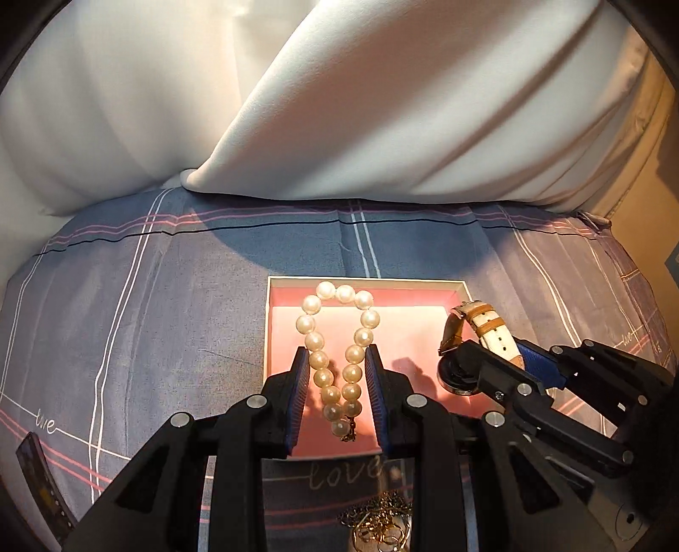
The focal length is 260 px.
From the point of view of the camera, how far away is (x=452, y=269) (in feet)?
1.06

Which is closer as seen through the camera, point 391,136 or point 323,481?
point 323,481

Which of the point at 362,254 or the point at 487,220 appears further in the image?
the point at 487,220

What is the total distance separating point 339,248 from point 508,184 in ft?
0.94

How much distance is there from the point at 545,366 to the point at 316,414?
178 millimetres

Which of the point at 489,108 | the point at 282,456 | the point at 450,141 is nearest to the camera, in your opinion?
the point at 282,456

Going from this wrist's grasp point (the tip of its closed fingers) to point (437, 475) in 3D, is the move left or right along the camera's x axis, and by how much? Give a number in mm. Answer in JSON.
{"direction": "right", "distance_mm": 24}

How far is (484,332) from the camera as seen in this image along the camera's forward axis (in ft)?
0.39

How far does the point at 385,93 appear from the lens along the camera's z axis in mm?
147

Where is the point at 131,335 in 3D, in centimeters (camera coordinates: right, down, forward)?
(-22.5, 5.4, 21.2)

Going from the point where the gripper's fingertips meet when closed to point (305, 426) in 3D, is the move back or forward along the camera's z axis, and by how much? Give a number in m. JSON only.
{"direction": "forward", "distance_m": 0.065}

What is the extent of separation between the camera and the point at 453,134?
192mm

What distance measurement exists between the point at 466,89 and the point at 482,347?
19.4cm

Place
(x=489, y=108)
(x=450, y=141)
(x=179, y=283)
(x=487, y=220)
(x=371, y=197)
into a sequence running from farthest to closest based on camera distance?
1. (x=487, y=220)
2. (x=371, y=197)
3. (x=179, y=283)
4. (x=450, y=141)
5. (x=489, y=108)

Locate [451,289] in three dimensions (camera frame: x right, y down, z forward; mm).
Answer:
(121, 4, 264)

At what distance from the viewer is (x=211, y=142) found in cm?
28.2

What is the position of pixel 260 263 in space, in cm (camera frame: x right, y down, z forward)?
(-8.9, -2.5, 28.7)

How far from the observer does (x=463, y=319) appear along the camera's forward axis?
0.444ft

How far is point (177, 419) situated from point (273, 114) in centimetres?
17.3

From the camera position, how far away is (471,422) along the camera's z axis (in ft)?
0.22

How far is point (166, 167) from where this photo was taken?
0.31 meters

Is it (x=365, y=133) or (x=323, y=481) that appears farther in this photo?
(x=365, y=133)

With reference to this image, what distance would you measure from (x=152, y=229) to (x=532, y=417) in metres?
0.43

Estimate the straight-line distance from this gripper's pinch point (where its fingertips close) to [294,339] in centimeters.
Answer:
12.0

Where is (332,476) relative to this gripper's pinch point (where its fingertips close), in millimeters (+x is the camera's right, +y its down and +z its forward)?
(-5, 121, 40)

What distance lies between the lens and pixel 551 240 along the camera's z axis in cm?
40.3

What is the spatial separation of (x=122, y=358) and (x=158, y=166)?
0.916 feet
